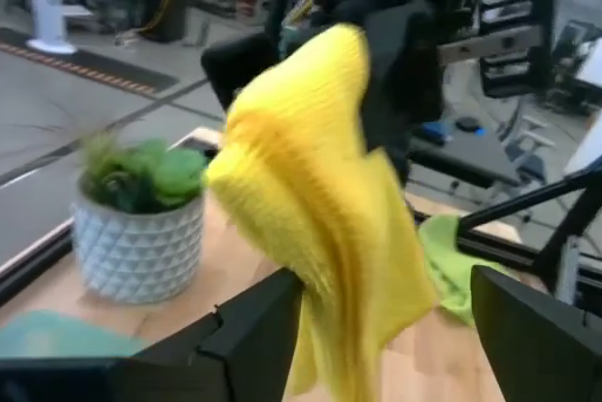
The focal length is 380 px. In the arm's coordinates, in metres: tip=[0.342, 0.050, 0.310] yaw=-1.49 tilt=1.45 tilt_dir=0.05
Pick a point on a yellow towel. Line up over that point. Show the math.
Yellow towel: pixel (308, 192)
Going straight down, the gripper lands at: (366, 331)
Gap right in the picture: about -0.028 m
Gap up in the picture: about 0.010 m
Picture right, in the arm's axes = (cos(yaw), sin(yaw)) = (cos(-1.49), sin(-1.49)) = (0.081, -0.997)
Picture up, in the arm's axes = (-sin(yaw), cos(yaw)) = (0.997, 0.081)
Move = gap right * picture right + gap up * picture up = -0.028 * (0.081, -0.997) + 0.010 * (0.997, 0.081) = (0.008, 0.029) m
Target = tip + move = (0.342, 0.050) + (0.008, 0.029) = (0.350, 0.079) m
Length of the move = sqrt(0.008^2 + 0.029^2) = 0.030 m
Lined up before moving (within 0.02 m)? 0.030 >= 0.02, so no
